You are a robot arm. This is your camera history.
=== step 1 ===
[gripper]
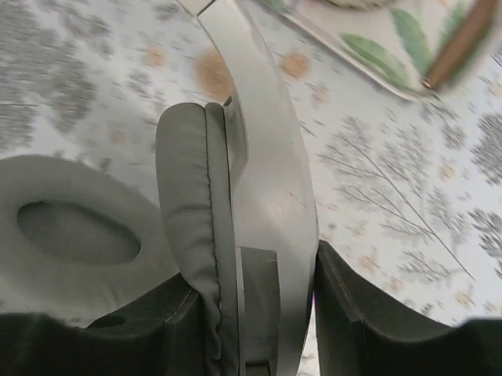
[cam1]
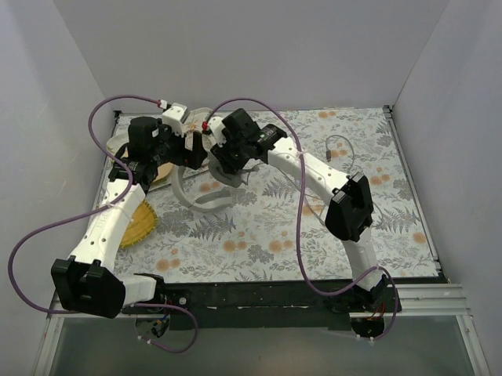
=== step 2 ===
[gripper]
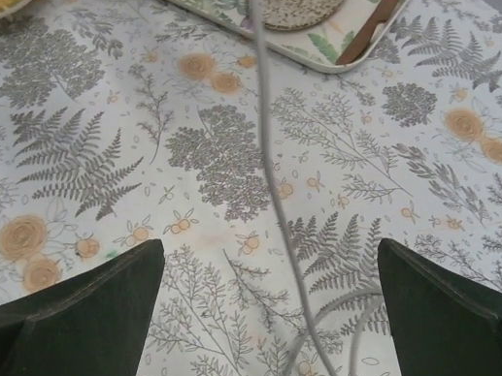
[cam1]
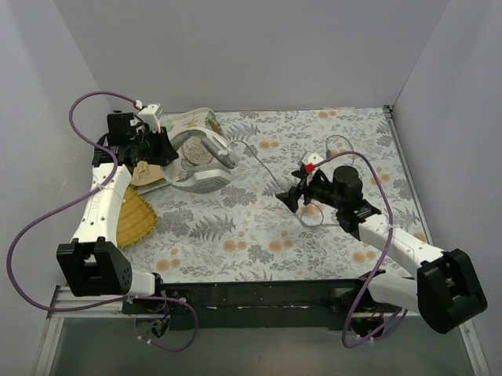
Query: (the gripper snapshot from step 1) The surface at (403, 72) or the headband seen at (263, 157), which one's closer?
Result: The headband seen at (263, 157)
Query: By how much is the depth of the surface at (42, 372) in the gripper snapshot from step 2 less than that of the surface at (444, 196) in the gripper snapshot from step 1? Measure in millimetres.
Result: 223 millimetres
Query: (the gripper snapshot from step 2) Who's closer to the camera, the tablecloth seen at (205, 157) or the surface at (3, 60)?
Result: The tablecloth seen at (205, 157)
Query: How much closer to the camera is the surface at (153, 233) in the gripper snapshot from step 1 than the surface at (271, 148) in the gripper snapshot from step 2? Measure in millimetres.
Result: 153 millimetres
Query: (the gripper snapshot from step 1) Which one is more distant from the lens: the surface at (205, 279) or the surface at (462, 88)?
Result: The surface at (462, 88)
